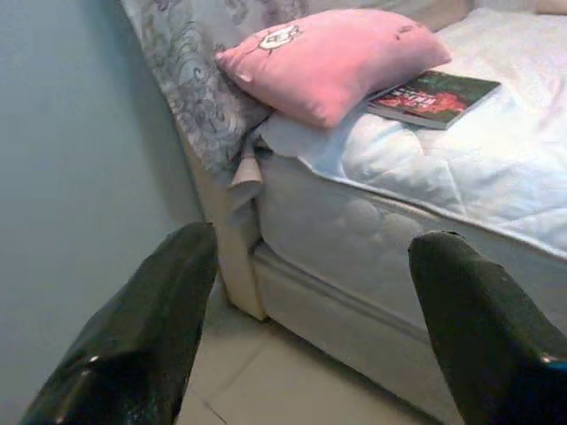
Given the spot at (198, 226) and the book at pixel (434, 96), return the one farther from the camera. the book at pixel (434, 96)
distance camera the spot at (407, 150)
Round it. 53 centimeters
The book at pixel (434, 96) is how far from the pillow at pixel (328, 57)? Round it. 19 centimeters
